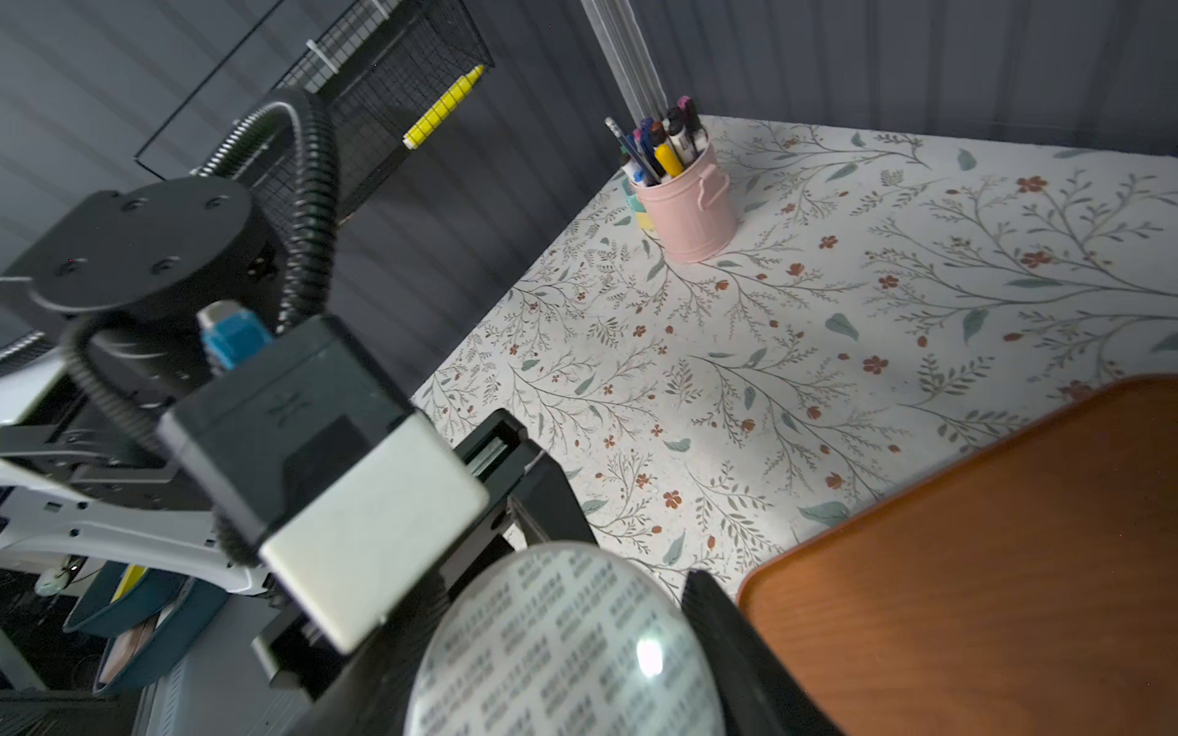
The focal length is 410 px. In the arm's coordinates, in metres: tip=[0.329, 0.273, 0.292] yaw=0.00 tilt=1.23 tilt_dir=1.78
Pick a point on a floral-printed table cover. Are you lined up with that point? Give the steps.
Floral-printed table cover: at (939, 282)
Where the gripper would land, going straight down: (573, 596)
Error right in the image ≈ 0.204 m
Error up in the image ≈ 0.254 m
Image right, in the arm's axes = (cos(yaw), sin(yaw)) = (cos(0.00), sin(0.00)) = (1.000, 0.000)
Image up, in the arm's axes = (-sin(yaw), cos(yaw)) = (0.000, 1.000)
Move = error right × image right + error up × image up = 0.204 × (1.000, 0.000) + 0.254 × (0.000, 1.000) = (0.204, 0.254) m
Target = tip + move = (0.329, 0.273) + (0.204, 0.254) = (0.533, 0.527) m
Length of the move = √(0.204² + 0.254²) = 0.326 m
Lined up (within 0.02 m)? 0.326 ≥ 0.02, so no
